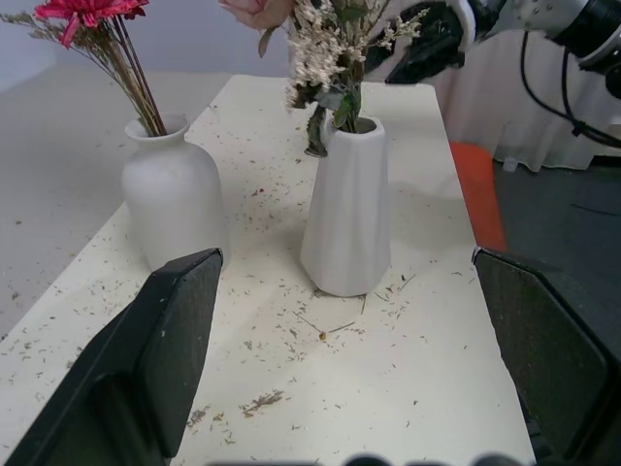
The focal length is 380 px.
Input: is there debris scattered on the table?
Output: Yes, small bits of it.
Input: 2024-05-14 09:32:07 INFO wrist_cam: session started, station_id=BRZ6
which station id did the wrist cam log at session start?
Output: BRZ6
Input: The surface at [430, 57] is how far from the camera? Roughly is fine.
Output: Approx. 30 cm
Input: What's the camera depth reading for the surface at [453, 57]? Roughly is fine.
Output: Approx. 30 cm
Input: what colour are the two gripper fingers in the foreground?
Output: The gripper fingers are black.
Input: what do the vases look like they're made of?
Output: They look like they're made of ceramic.
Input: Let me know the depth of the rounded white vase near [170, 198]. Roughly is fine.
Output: Approx. 27 cm
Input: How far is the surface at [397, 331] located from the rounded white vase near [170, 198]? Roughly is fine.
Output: Approx. 20 cm
